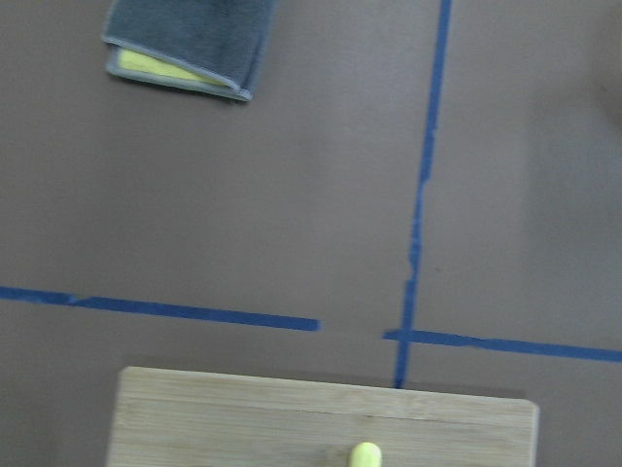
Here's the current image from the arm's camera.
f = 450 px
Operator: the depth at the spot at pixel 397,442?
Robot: 35.2 centimetres
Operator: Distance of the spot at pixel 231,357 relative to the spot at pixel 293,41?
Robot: 27.1 centimetres
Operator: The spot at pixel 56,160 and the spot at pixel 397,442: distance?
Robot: 35.4 centimetres
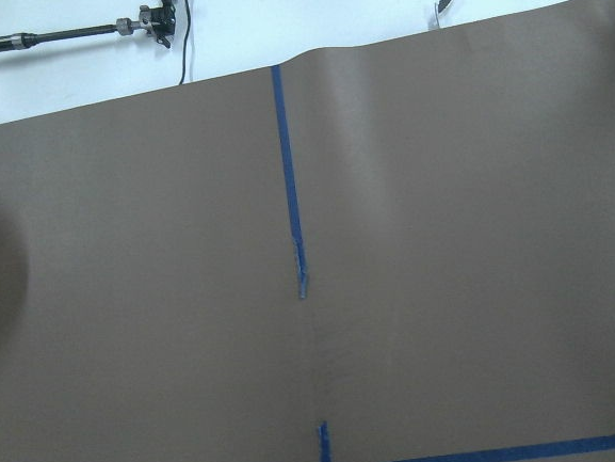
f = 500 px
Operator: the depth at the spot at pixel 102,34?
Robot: 63.7 centimetres
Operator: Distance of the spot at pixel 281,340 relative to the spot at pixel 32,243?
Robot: 29.5 centimetres
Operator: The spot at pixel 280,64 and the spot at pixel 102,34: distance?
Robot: 26.0 centimetres
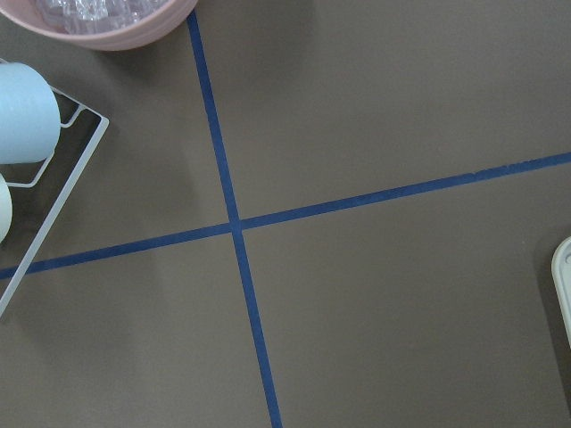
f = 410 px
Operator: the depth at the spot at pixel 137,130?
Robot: 39.7 centimetres
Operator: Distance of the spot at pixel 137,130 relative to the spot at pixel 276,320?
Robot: 22.5 centimetres
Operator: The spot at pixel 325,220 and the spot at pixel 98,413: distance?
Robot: 28.6 centimetres
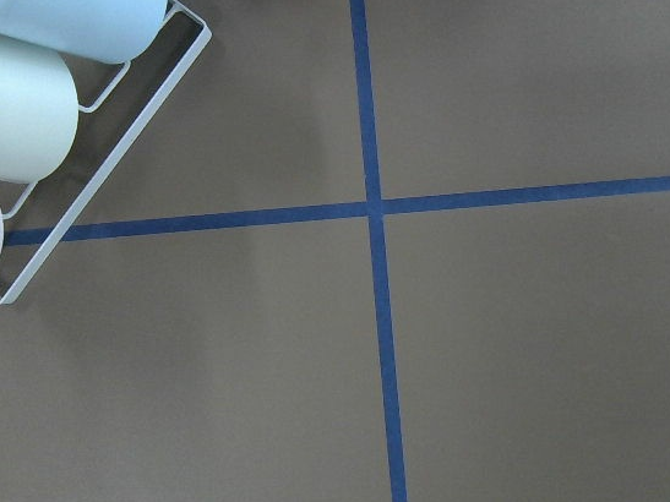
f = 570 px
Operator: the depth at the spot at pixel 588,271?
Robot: 36.8 centimetres
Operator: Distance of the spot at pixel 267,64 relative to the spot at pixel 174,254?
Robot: 14.0 centimetres
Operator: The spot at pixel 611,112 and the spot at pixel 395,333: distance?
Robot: 20.4 centimetres
